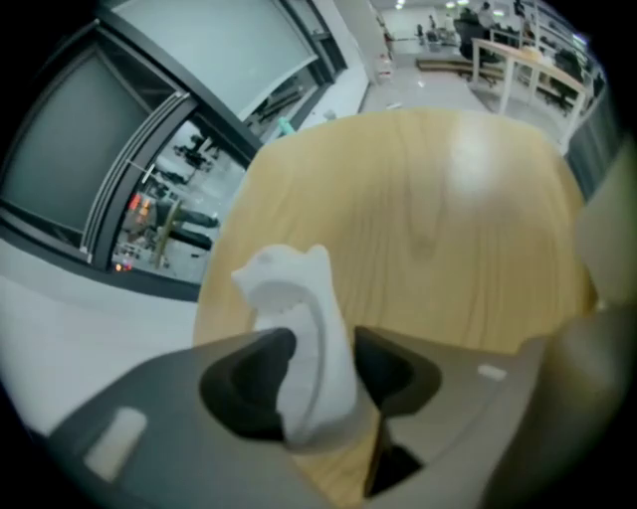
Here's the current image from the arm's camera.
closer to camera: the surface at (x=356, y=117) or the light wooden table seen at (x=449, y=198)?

the light wooden table seen at (x=449, y=198)

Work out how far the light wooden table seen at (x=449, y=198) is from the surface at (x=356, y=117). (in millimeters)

210 mm

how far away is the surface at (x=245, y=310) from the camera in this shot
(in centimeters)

17.2 cm

